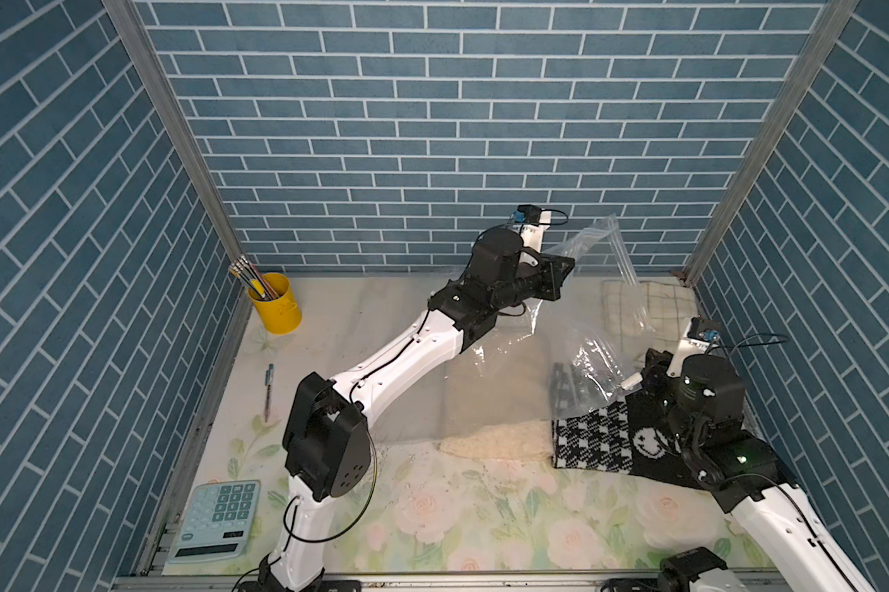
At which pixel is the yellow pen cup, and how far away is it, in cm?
(281, 315), 105.8 cm
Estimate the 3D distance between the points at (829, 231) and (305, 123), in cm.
99.6
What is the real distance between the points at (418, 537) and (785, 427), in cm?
75.2
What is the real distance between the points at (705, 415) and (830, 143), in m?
0.620
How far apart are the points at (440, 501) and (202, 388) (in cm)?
60.8
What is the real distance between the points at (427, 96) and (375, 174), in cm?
21.4
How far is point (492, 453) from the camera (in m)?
0.883
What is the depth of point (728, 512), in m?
0.533
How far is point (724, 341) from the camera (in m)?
1.145
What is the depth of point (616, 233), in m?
0.893
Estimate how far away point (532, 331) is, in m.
0.836
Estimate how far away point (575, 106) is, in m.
0.918
